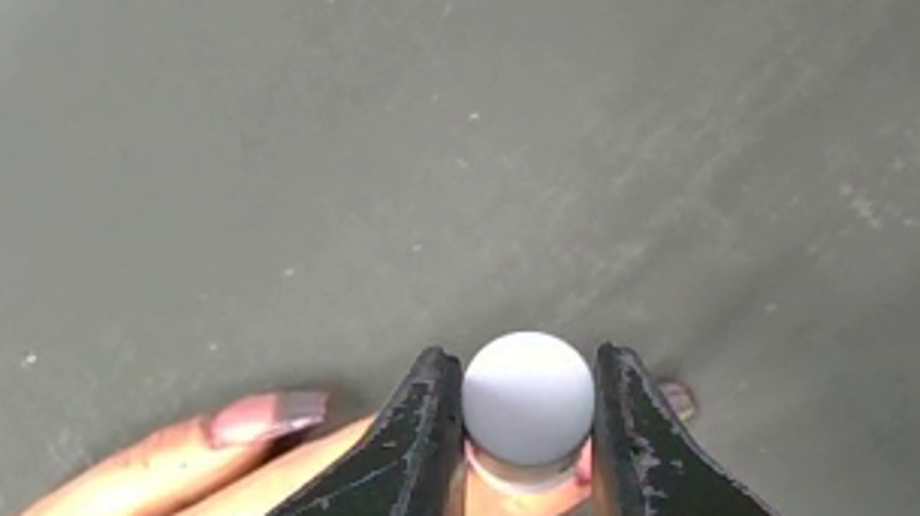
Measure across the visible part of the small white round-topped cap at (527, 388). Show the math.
True size ≈ 1.8 cm
Edge pixels: (527, 333), (527, 490)
Apparent size = 490 - 333 = 157 px
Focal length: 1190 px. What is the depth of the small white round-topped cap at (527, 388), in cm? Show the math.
Distance from the camera = focal length · true size / apparent size = 1190 · 1.8 / 157 = 13.6 cm
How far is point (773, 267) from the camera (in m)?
0.196
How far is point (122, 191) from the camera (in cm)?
24.8
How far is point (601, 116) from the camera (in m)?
0.207
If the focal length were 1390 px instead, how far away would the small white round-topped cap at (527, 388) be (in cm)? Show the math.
Distance from the camera = focal length · true size / apparent size = 1390 · 1.8 / 157 = 15.9 cm
